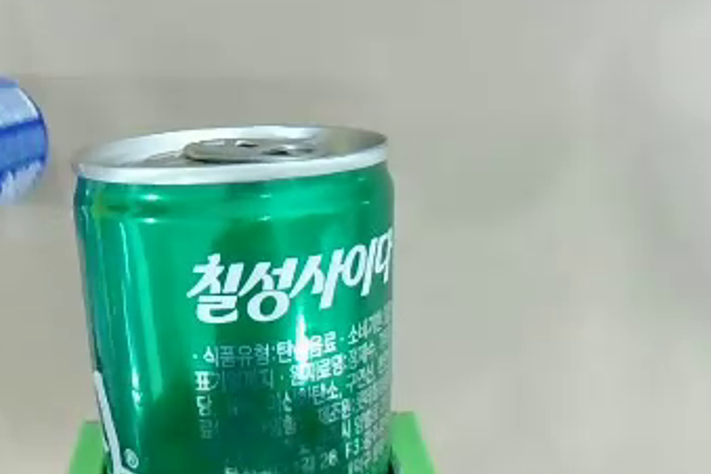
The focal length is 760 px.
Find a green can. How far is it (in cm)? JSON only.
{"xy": [238, 244], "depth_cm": 10.1}
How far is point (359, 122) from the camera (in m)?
0.271
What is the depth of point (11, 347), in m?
0.315
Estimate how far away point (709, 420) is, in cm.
28.6
